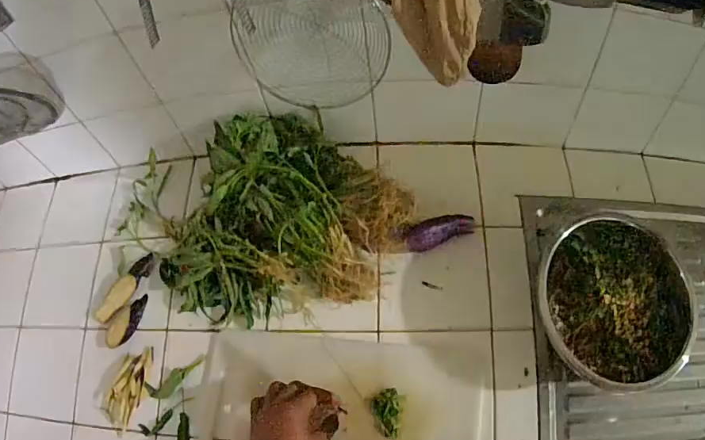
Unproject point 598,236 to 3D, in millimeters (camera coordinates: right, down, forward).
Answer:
(356, 11, 648)

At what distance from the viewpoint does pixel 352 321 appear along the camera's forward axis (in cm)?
65.1

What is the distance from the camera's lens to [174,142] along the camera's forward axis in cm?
75.9

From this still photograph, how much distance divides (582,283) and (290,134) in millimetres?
469

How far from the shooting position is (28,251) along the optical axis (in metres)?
0.765

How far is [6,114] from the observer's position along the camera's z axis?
58.5 cm

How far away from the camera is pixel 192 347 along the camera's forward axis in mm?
651

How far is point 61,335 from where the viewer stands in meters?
0.686

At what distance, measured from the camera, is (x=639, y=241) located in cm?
60.7

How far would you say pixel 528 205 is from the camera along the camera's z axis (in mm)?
715

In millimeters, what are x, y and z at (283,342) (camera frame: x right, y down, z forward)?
(-93, 165, 644)

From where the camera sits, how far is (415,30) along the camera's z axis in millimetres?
425

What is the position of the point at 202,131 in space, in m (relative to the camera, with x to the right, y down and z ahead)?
(-0.231, -0.145, 0.739)
